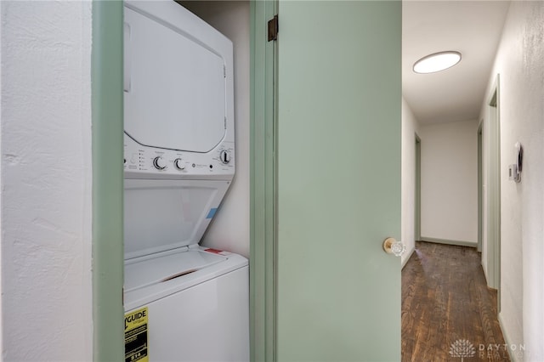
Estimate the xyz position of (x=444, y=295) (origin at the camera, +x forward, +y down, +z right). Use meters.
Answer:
(2.63, 1.20, 1.81)

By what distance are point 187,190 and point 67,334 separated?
25.7 inches

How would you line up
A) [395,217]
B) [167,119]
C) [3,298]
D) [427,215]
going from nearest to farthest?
[3,298]
[167,119]
[395,217]
[427,215]

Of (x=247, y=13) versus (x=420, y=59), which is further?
(x=420, y=59)

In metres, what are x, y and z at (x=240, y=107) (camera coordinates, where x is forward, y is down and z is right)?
(1.17, -0.34, -0.15)

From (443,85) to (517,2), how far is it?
1714mm

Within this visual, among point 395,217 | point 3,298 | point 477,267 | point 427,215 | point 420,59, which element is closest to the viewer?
point 3,298

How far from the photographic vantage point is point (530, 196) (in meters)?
1.28

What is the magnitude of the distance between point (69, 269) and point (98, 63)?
1.24 feet

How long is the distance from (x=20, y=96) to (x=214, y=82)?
28.9 inches

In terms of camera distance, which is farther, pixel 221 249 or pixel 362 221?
pixel 221 249

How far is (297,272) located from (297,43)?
763 mm

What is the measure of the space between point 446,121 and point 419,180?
123 centimetres

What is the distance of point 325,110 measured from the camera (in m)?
0.91

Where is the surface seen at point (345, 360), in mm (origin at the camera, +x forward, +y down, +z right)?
(982, 705, 288)

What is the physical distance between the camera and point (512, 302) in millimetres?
1671

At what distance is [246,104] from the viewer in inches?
45.1

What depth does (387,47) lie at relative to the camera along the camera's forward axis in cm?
110

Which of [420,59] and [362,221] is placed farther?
[420,59]

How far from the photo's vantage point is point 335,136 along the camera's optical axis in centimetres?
93

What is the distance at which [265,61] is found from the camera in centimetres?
82

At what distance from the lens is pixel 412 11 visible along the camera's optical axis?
1860 millimetres

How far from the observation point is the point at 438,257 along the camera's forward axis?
13.1 ft
